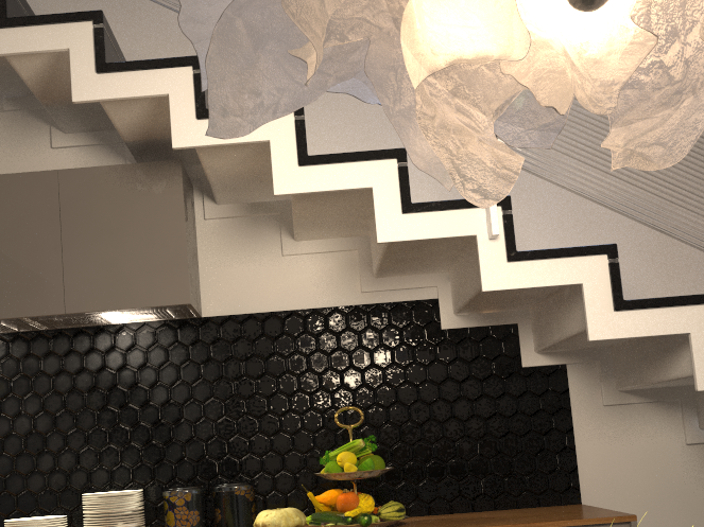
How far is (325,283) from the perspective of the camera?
3.68 metres

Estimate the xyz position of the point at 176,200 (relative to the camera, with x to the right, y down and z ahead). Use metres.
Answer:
(-0.63, -0.22, 3.35)

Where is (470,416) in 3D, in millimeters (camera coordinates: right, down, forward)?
(453, 584, 3587)

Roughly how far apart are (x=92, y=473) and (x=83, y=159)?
1245mm

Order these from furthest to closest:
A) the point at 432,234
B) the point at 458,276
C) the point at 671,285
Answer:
1. the point at 671,285
2. the point at 458,276
3. the point at 432,234

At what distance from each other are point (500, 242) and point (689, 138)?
5.42ft

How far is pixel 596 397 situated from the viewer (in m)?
3.64

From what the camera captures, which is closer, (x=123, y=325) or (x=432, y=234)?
(x=432, y=234)

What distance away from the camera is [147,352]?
11.8ft

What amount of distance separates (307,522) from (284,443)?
16.4 inches

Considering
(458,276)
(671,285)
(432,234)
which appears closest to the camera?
(432,234)

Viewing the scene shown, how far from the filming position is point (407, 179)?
2837mm

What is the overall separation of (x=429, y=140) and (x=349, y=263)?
98.7 inches

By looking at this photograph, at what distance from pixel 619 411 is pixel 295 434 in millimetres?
1242

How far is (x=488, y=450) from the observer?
3565 mm

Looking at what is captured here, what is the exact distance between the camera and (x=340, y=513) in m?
3.09

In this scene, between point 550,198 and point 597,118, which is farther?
point 550,198

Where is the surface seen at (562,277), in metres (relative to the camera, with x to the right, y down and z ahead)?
(0.61, 0.04, 2.81)

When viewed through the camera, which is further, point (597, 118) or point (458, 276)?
point (458, 276)

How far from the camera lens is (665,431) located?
363 cm

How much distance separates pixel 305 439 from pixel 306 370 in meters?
0.26

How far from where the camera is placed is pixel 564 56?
128cm

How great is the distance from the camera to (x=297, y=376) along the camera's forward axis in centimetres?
359
